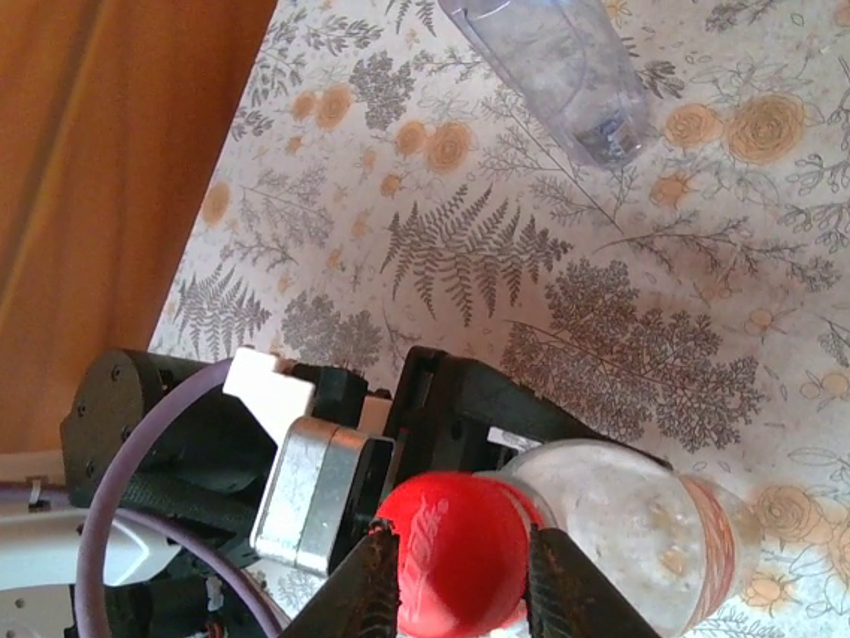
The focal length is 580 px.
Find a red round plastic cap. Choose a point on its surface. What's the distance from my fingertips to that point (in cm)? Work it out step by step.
Where the fingertips would meet: pixel (462, 558), depth ≈ 9.6 cm
Red round plastic cap: pixel (459, 526), depth ≈ 10.1 cm
Ahead = object depth - fingertip depth = 10.1 - 9.6 = 0.5 cm
Right of the fingertips ≈ 0.0 cm
Down from the fingertips ≈ -0.4 cm
Straight-line distance = √(ahead² + right² + down²) = √(0.5² + 0.0² + (-0.4)²) = 0.6 cm
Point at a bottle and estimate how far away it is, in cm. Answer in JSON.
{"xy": [556, 51], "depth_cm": 26.2}
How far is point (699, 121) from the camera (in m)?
0.334
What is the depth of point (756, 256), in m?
0.308
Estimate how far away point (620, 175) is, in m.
0.359
